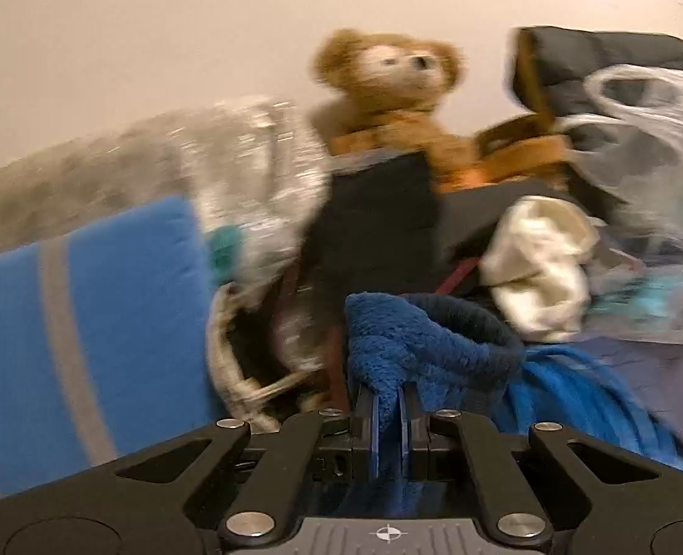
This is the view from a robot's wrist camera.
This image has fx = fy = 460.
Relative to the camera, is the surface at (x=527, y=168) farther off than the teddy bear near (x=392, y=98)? Nope
